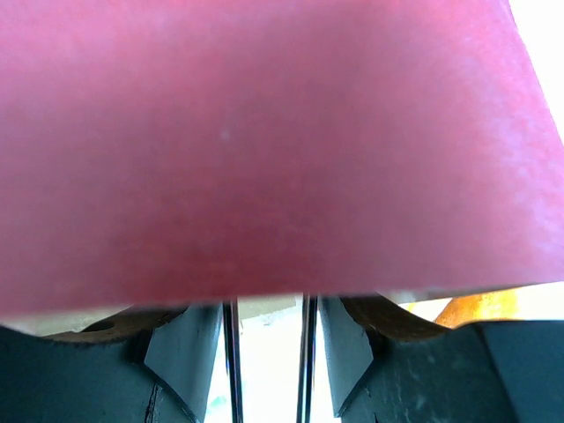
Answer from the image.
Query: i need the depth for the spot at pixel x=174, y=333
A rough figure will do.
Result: Around 7 cm.
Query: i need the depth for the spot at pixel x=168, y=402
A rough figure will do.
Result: Around 7 cm.
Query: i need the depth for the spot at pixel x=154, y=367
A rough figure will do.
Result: Around 6 cm.
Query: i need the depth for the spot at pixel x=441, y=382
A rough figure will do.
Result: Around 3 cm.
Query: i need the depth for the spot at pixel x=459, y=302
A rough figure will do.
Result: Around 25 cm.
